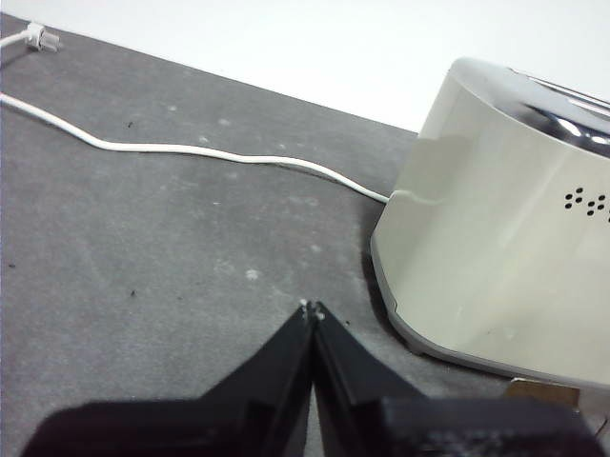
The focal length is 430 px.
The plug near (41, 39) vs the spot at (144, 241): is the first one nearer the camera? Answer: No.
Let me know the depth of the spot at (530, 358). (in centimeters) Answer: 28.2 cm.
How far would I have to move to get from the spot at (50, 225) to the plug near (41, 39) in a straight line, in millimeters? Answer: 388 mm.
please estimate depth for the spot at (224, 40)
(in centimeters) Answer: 68.6 cm.
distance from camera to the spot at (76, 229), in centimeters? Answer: 31.0 cm.
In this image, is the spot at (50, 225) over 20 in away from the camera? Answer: No.
